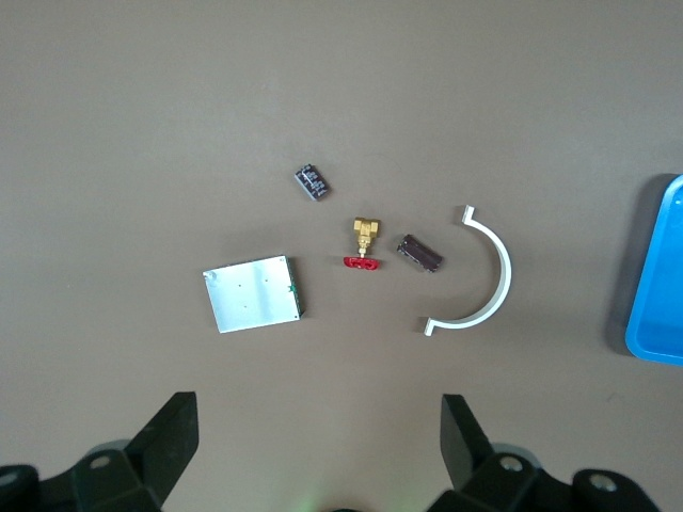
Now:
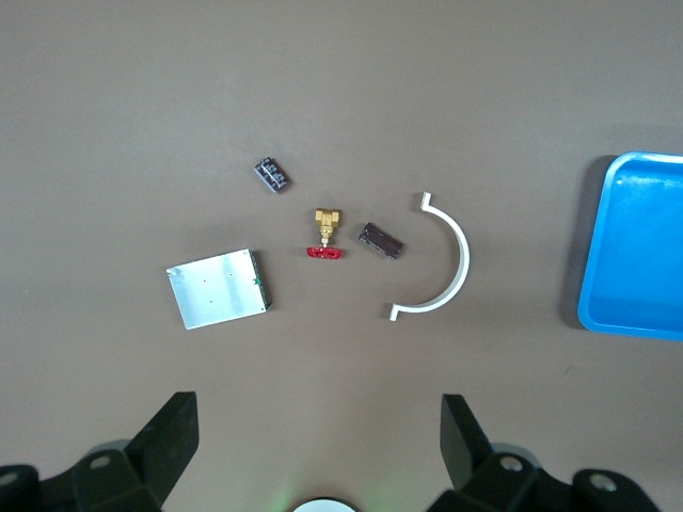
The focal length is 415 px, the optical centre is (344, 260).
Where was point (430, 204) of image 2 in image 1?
[473, 218]
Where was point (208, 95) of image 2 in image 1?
[252, 100]
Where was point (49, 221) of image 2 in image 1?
[93, 219]
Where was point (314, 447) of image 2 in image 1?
[340, 458]
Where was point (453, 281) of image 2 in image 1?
[492, 298]
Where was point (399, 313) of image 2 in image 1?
[435, 328]
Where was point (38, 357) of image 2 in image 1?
[76, 351]
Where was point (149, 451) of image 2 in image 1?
on the gripper
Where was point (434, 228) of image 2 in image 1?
[476, 243]
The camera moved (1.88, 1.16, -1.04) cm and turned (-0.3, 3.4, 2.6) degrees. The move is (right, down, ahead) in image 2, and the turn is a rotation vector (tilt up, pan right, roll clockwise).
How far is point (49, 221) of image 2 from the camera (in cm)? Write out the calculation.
Match in image 1: (93, 219)
Lens distortion: small
With the camera's turn undone = (93, 219) rotated by (0.3, -3.4, -2.6) degrees = (56, 228)
Disparity in x = 56 - 49 = 7 px, too small to triangulate
Depth by eye ≈ 64.3 cm
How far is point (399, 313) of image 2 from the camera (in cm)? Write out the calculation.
Match in image 1: (435, 328)
Lens distortion: small
With the camera's turn undone = (435, 328) rotated by (0.3, -3.4, -2.6) degrees = (412, 321)
Disparity in x = 412 - 399 = 13 px
Pixels from centre = 412 - 344 = 68 px
Depth = (focal length · move right - pixels from centre · move ahead) / disparity = (415 · 1.88 - 68 · (-1.04)) / 13 = (780.2 - (-70.72)) / 13 = 850.92 / 13 = 65.5 cm
